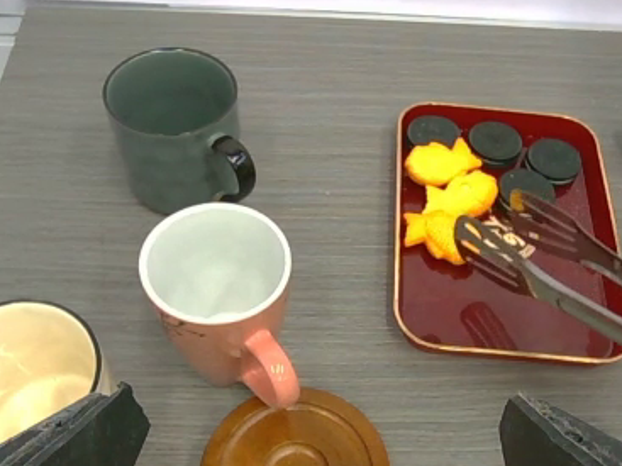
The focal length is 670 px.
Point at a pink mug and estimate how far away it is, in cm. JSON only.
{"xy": [217, 256], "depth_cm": 40.4}
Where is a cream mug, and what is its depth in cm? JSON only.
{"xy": [17, 361], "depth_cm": 38.0}
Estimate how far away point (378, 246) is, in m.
0.499
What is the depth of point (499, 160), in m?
0.532
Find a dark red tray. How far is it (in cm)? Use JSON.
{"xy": [455, 310], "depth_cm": 47.1}
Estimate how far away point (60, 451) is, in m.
0.110
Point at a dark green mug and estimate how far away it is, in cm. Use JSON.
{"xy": [172, 99], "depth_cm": 49.0}
